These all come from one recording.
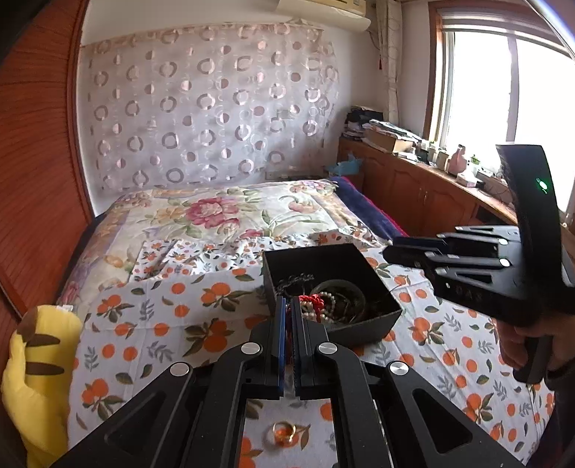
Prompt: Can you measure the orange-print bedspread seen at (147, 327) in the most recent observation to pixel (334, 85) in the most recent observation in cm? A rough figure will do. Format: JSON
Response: {"result_cm": 228}

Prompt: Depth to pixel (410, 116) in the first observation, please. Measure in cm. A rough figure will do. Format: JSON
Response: {"result_cm": 168}

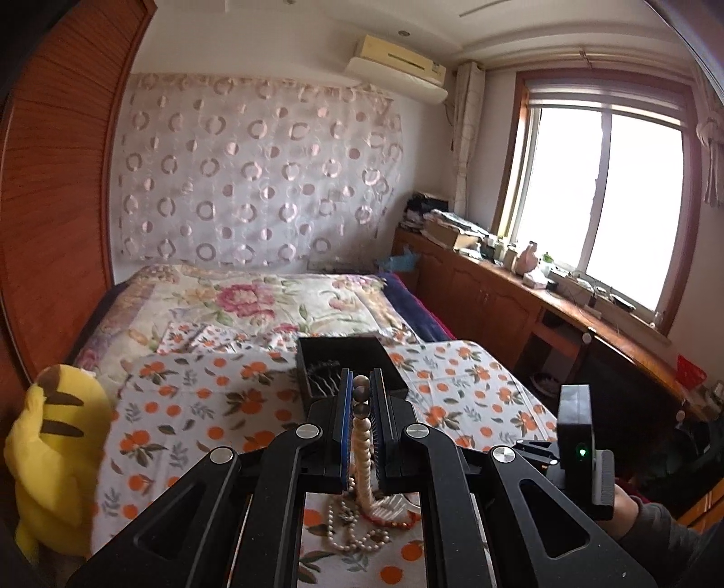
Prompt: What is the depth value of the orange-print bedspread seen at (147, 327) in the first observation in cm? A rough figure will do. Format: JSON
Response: {"result_cm": 23}

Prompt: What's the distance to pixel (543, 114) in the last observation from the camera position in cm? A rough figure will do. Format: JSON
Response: {"result_cm": 142}

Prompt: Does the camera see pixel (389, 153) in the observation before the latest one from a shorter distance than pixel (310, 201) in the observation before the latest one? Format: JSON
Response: {"result": false}

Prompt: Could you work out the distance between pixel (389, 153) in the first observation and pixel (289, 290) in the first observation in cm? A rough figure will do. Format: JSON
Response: {"result_cm": 167}

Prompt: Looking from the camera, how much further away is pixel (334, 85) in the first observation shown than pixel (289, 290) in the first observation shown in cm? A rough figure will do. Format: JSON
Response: {"result_cm": 152}

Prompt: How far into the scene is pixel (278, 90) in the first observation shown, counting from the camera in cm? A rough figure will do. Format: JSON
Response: {"result_cm": 171}

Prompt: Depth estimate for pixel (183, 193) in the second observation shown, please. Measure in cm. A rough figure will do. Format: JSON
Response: {"result_cm": 158}

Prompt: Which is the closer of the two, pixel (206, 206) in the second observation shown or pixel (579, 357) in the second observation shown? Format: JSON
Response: {"result": "pixel (579, 357) in the second observation shown"}

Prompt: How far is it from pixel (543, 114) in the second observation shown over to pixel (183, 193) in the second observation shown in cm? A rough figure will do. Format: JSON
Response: {"result_cm": 279}

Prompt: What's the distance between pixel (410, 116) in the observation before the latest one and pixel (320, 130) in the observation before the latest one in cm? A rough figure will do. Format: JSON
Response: {"result_cm": 88}

